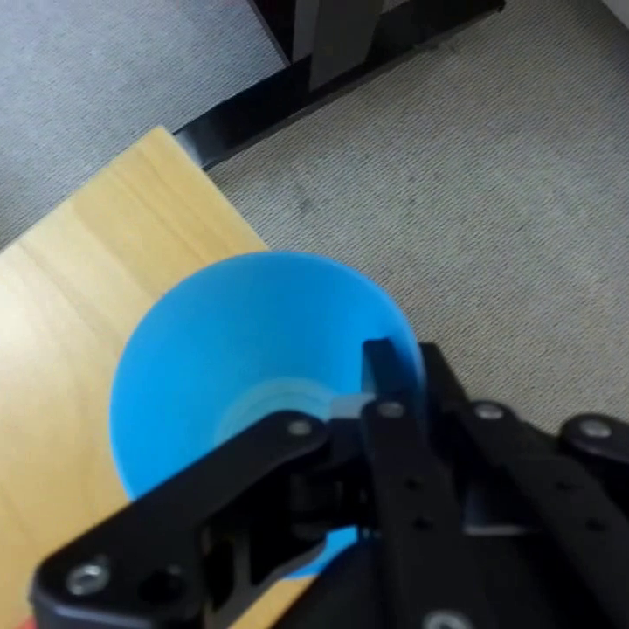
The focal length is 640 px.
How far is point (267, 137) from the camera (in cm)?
109.5
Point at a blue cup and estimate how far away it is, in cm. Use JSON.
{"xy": [244, 348], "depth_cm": 18.6}
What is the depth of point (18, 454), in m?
0.314
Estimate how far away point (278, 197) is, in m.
1.091
